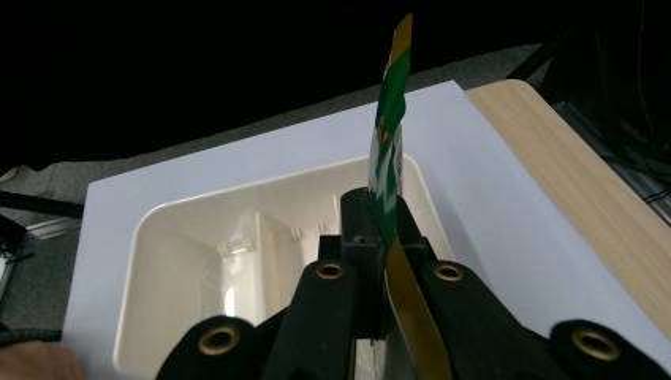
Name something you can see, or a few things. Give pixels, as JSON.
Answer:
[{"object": "pouch", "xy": [388, 170]}]

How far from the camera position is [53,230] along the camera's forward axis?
1.27 meters

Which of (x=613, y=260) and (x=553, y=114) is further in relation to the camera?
(x=553, y=114)

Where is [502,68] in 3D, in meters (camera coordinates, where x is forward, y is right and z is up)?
(1.256, 0.615, 0.443)

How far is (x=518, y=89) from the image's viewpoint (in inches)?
18.40

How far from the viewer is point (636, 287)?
30.7cm

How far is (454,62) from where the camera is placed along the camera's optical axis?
1301mm

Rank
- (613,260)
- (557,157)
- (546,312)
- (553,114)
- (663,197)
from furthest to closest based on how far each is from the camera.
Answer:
(663,197) → (553,114) → (557,157) → (613,260) → (546,312)

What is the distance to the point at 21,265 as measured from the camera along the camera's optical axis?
1.22 meters

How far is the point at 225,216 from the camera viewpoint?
0.31 metres

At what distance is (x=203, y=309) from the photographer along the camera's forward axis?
322 millimetres

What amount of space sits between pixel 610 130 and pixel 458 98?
1069 millimetres

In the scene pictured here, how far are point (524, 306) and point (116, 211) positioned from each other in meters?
0.45

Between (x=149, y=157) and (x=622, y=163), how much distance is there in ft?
5.43

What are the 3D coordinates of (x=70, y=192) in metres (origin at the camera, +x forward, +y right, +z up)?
(1.374, -1.065, -0.011)

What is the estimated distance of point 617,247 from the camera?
1.083 ft

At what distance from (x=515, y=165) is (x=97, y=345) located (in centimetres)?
46.0

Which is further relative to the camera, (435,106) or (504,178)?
(435,106)
